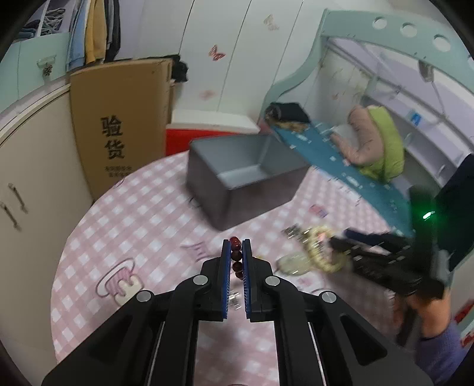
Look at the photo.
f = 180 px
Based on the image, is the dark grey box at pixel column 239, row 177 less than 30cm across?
yes
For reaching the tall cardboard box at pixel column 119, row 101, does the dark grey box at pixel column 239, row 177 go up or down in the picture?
up
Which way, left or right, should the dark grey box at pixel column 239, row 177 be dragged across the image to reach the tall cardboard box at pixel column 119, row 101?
left
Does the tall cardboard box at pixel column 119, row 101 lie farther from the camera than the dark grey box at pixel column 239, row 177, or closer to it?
farther
